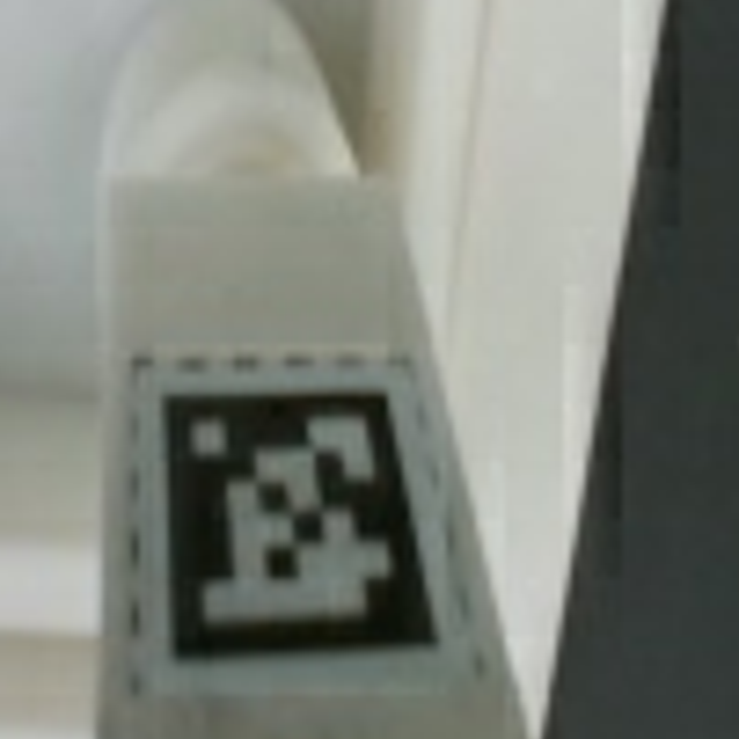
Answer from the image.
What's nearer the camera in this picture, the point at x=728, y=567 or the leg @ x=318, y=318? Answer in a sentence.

The closer one is the leg @ x=318, y=318.

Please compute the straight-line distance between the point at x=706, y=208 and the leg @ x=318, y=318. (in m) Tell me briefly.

About 0.091 metres, straight-line.

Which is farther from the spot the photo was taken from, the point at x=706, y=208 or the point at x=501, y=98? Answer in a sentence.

I'd go with the point at x=706, y=208.

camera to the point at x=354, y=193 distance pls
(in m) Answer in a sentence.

I'd say 0.120 metres.

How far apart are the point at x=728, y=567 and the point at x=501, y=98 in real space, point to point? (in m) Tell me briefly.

Around 0.082 metres.

